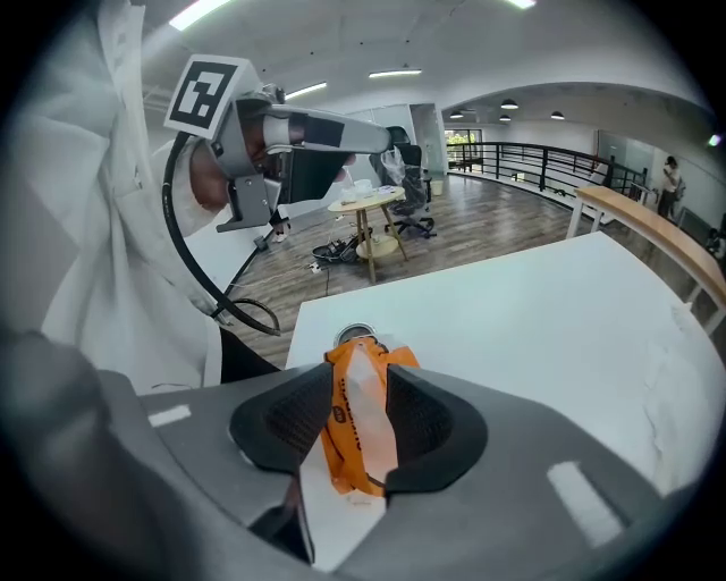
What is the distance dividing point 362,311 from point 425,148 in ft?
18.367

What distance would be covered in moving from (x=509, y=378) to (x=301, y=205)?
5275 mm

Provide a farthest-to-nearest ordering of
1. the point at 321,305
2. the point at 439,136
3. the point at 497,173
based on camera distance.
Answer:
the point at 439,136 → the point at 497,173 → the point at 321,305

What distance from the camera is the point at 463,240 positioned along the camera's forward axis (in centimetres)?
161.4

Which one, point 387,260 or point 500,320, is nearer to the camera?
point 500,320

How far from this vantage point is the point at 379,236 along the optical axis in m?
1.495

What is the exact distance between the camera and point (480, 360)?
6.89 inches

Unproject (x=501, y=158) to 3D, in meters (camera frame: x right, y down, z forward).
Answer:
(3.161, -2.906, 2.690)

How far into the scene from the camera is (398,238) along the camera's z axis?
55.32 inches

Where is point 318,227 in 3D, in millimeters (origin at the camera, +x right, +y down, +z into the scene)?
(-862, -1127, 3143)

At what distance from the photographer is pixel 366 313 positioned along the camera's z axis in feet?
0.931

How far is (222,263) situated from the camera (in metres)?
2.348

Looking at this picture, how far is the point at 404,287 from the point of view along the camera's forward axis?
0.996 ft

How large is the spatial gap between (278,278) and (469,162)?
16.830 ft

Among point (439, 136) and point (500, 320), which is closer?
point (500, 320)

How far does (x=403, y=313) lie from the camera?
26.4 centimetres

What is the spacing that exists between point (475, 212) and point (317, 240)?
2393mm

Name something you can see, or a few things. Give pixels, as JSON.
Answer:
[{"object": "pack", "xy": [340, 437]}, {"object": "white tissue strip", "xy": [361, 380]}]
